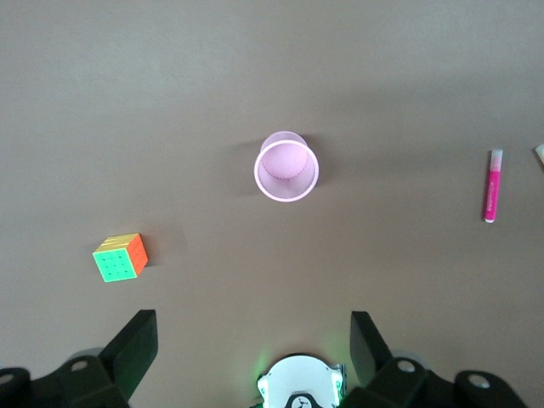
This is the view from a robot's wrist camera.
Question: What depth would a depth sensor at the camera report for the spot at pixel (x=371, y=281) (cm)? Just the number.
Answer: 64.6

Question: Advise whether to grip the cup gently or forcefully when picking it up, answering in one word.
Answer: Gently

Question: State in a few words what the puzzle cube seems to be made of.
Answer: Colored plastic

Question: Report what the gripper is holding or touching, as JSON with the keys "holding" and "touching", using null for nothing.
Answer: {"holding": null, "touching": null}

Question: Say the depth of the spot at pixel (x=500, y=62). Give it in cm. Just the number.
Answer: 50.1

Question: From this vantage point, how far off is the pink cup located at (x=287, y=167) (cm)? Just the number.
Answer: 54.9

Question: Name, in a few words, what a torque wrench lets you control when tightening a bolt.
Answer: The tightening torque applied

